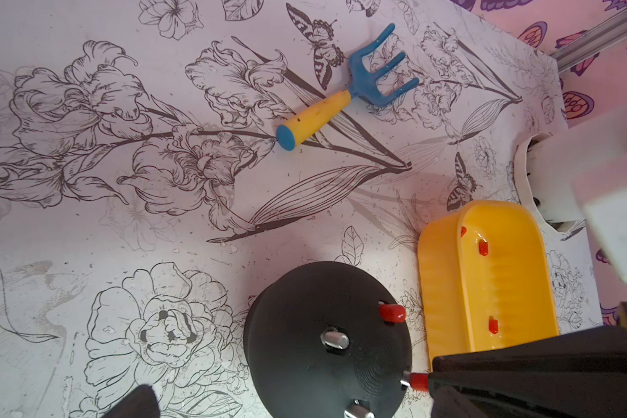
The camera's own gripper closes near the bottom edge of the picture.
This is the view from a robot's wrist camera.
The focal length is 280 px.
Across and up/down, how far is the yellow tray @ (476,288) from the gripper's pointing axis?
Right 24.9 centimetres and down 14.0 centimetres.
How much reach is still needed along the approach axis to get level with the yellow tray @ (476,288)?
Approx. 25.8 centimetres.
